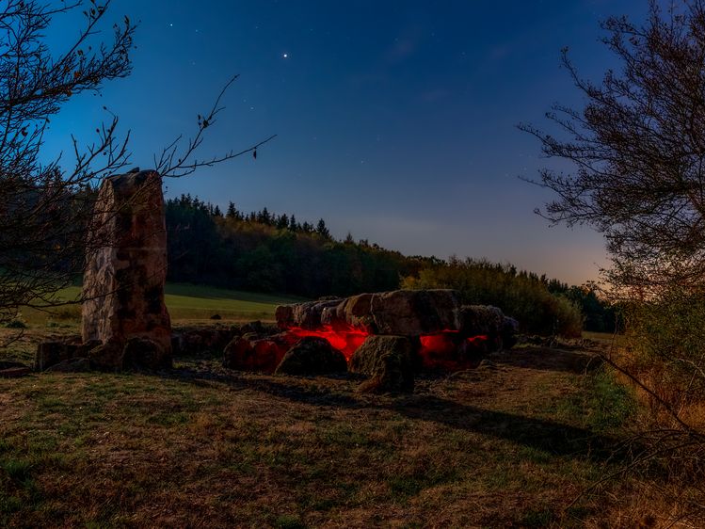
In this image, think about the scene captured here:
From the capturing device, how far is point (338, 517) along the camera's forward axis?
154 inches

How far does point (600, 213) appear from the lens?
8215mm

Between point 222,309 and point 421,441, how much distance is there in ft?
57.5

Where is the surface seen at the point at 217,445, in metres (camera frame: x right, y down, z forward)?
(-1.39, 1.87, 5.11)

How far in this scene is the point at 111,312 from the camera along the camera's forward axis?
9369 millimetres

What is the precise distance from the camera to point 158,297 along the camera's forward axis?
9599mm

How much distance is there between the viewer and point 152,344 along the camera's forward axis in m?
9.44

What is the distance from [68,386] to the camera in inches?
287

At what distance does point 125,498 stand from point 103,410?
2.48m

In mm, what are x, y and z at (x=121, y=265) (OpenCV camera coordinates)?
(-4369, 27, 9377)

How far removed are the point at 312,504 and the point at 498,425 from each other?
3.20 m

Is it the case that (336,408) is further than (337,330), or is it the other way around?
(337,330)

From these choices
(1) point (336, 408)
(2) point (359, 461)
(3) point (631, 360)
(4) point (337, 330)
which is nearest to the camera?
(2) point (359, 461)

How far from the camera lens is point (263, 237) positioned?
5660 cm

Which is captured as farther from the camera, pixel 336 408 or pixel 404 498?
pixel 336 408

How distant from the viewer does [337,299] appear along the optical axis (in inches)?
508

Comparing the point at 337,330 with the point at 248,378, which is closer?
the point at 248,378

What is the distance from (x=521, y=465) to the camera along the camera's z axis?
5.02 metres

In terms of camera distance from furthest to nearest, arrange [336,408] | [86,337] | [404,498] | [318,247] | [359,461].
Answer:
[318,247], [86,337], [336,408], [359,461], [404,498]

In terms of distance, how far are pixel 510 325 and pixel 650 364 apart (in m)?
6.09

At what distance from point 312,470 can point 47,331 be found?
1181 cm

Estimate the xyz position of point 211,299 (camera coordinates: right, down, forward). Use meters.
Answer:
(-8.02, 2.01, 28.13)

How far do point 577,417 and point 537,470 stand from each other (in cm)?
225
